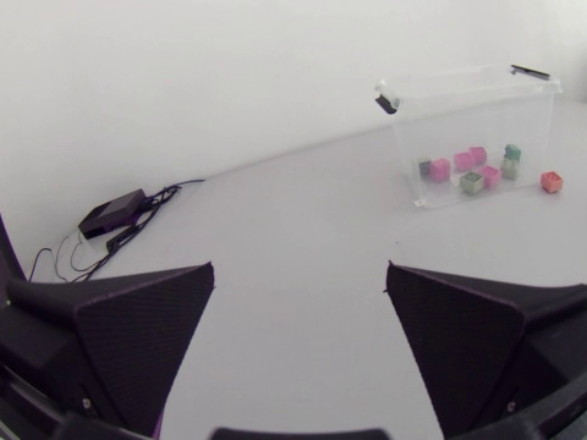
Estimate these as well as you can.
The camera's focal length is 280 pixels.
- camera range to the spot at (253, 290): 37 centimeters
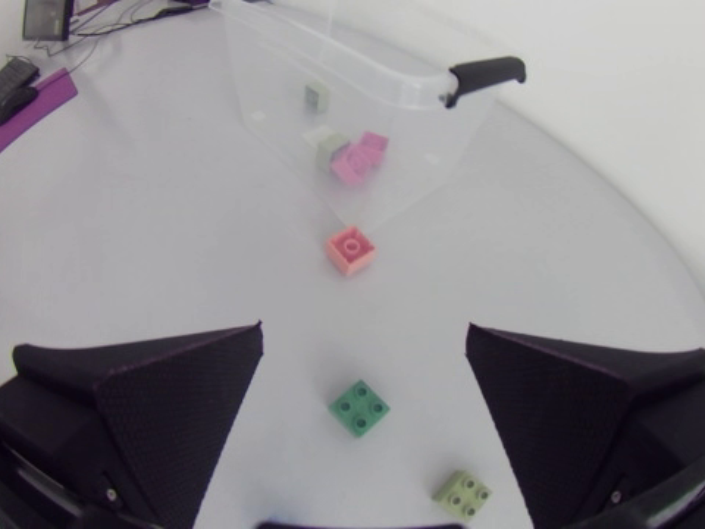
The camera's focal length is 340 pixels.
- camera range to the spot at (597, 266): 35 centimeters
